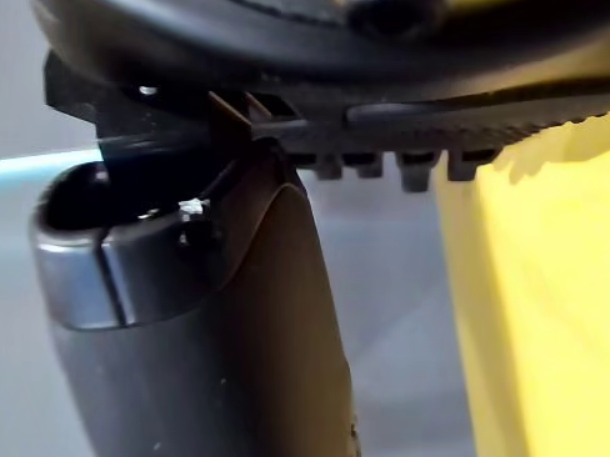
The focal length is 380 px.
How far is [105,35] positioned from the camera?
56mm

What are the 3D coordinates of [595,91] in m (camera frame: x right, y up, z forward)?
(0.049, 0.023, 0.057)

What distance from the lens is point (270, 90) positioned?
0.193 ft

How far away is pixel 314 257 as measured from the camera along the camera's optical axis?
0.09 metres

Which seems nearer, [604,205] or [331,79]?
[331,79]

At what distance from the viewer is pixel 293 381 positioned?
7.0 centimetres

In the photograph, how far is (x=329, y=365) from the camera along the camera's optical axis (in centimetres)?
8.8

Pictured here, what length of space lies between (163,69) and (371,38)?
32 mm

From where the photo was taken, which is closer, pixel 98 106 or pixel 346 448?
pixel 98 106

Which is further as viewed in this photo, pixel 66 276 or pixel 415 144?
pixel 415 144

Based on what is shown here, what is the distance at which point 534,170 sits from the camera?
0.554ft

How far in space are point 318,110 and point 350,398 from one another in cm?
7.5

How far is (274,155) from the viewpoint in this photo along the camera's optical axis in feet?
0.25

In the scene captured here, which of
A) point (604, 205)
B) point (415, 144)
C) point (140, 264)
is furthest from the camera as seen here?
point (604, 205)

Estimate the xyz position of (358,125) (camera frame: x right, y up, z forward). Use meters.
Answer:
(0.011, 0.022, 0.077)

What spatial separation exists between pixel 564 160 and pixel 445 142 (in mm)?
96

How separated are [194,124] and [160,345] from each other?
35 millimetres

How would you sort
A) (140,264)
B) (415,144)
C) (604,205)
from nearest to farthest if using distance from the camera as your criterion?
(140,264), (415,144), (604,205)

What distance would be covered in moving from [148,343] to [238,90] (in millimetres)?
39

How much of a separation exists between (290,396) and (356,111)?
5.3 cm

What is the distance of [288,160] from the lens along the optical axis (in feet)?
0.28

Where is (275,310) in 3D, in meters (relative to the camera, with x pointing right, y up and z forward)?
(-0.005, -0.014, 0.065)

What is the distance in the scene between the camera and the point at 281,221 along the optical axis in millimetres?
73
